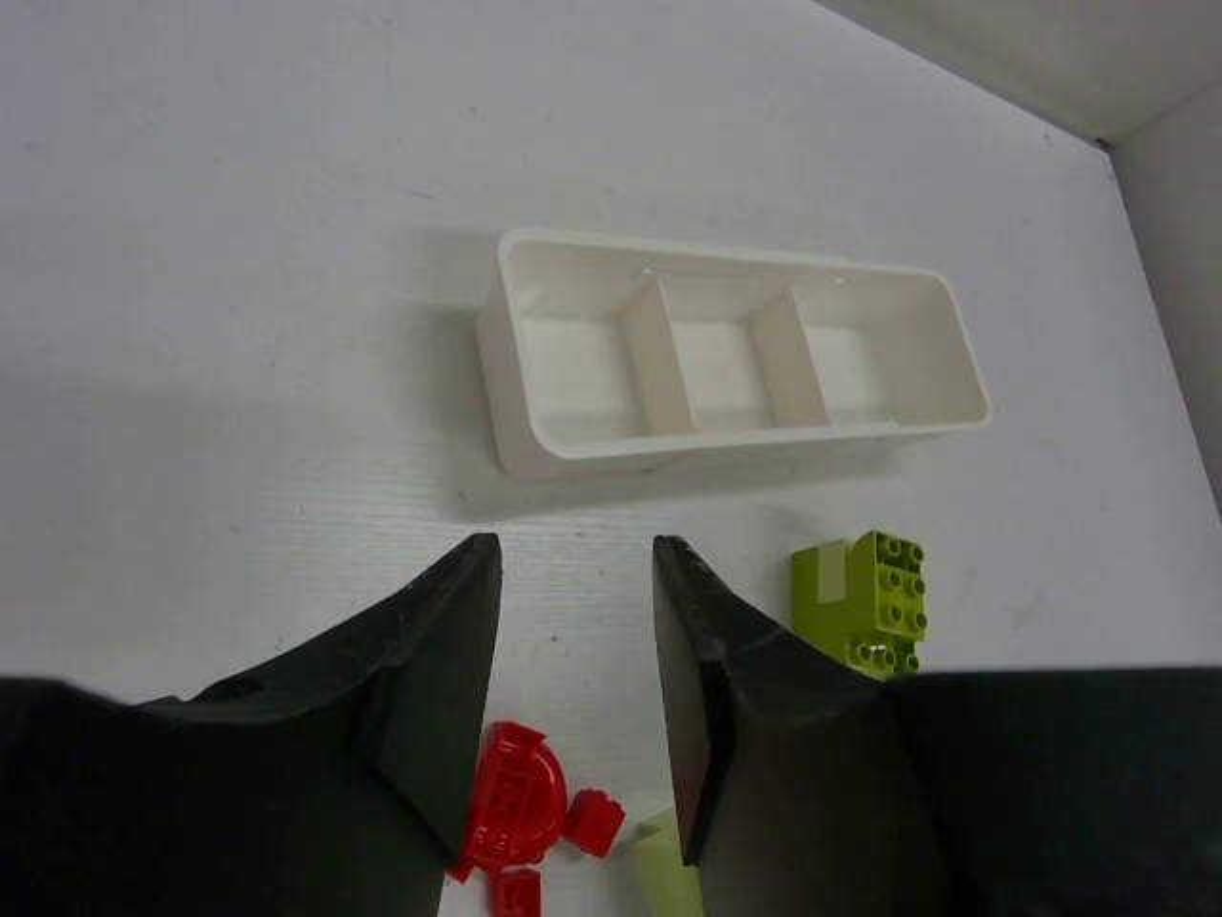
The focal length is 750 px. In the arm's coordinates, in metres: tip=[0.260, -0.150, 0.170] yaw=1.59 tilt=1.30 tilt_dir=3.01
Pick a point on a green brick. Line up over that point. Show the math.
Green brick: pixel (869, 602)
Going straight down, the gripper lands at: (401, 652)
Gap right in the picture: about 0.200 m
Gap up in the picture: about 0.027 m
Picture right, in the arm's axes = (cos(yaw), sin(yaw)) = (cos(1.59), sin(1.59)) = (-0.019, 1.000)
Picture up, in the arm's axes = (-sin(yaw), cos(yaw)) = (-1.000, -0.019)
Move = gap right * picture right + gap up * picture up = 0.200 * (-0.019, 1.000) + 0.027 * (-1.000, -0.019) = (-0.031, 0.199) m
New position = tip + move = (0.260, -0.150) + (-0.031, 0.199) = (0.229, 0.049) m
Distance to move = sqrt((-0.031)^2 + 0.199^2) = 0.201 m
Already lined up (within 0.02 m)? 0.201 >= 0.02, so no
